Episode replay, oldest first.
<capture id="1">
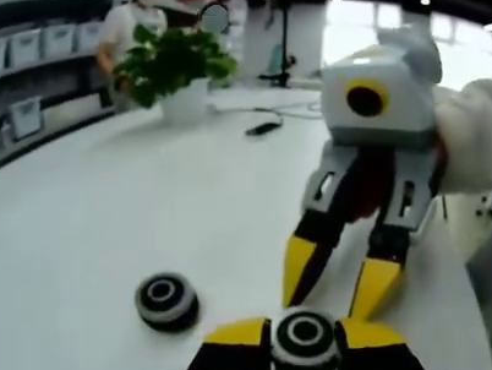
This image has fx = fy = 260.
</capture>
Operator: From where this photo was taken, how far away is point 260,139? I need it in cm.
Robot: 52.4
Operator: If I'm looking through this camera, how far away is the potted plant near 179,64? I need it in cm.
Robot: 61.7
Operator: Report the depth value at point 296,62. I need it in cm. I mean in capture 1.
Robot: 480.2
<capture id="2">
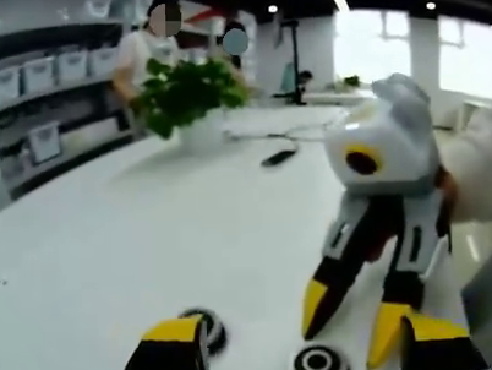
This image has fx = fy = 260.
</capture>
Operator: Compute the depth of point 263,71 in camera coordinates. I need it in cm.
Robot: 507.6
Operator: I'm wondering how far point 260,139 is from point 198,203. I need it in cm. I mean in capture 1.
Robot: 26.1
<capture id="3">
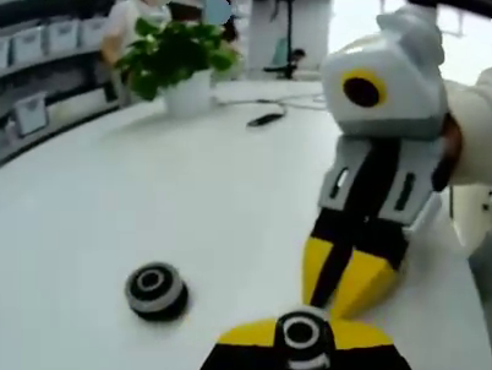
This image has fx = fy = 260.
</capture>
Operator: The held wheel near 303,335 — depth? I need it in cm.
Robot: 11.5
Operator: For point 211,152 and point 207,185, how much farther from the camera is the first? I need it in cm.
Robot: 10.8
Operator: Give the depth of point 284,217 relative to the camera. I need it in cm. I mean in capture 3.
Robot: 24.2
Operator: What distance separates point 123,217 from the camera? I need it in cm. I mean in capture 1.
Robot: 28.2
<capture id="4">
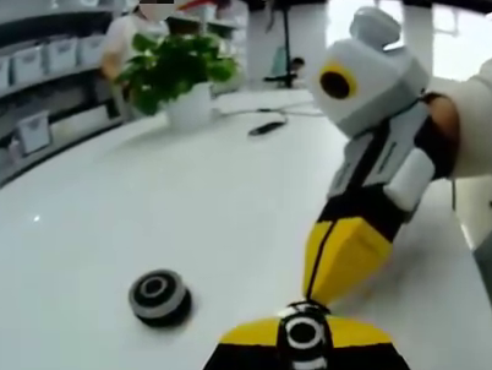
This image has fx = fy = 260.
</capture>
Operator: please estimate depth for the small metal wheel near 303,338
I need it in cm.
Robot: 11.0
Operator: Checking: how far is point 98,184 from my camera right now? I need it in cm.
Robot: 42.2
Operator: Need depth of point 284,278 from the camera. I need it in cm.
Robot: 17.5
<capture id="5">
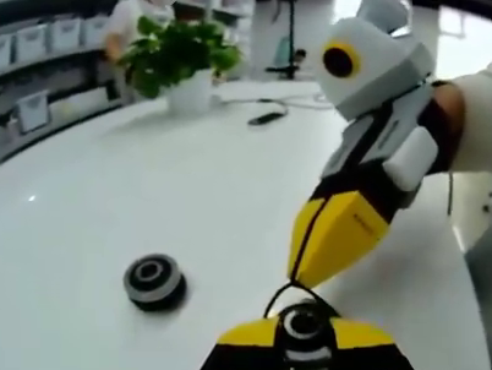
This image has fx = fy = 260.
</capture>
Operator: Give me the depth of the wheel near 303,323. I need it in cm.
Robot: 11.4
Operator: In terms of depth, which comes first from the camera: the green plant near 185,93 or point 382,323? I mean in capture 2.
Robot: point 382,323
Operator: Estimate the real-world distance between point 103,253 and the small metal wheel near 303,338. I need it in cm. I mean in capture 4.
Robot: 21.2
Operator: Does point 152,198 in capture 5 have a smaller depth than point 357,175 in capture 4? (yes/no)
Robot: no
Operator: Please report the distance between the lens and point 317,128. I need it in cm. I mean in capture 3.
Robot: 51.7
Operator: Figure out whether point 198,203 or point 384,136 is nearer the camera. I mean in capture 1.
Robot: point 384,136
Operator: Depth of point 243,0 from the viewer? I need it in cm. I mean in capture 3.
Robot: 380.2
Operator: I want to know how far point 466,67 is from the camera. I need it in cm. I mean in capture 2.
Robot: 329.2
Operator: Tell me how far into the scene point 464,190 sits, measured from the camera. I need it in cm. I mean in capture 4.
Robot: 152.2
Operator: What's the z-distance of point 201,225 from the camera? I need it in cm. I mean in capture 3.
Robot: 24.3
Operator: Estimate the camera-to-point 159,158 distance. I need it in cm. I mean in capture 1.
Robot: 46.3
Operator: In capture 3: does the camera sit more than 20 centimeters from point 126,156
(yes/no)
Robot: yes
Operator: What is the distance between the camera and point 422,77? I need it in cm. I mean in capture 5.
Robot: 12.4
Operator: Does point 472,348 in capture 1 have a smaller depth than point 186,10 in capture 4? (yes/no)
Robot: yes
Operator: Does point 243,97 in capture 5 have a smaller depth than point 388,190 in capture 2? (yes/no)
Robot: no
